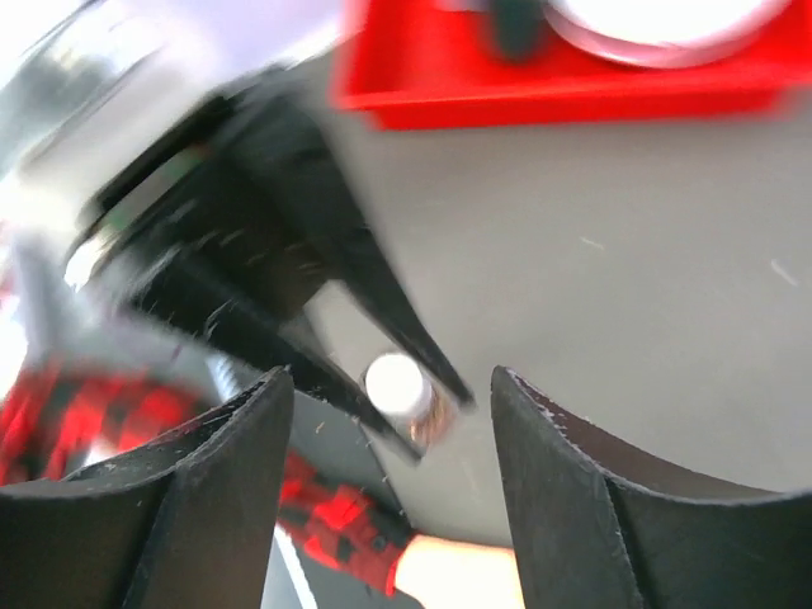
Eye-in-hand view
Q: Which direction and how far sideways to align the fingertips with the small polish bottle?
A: 6 mm to the right.
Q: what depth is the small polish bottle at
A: Around 167 mm.
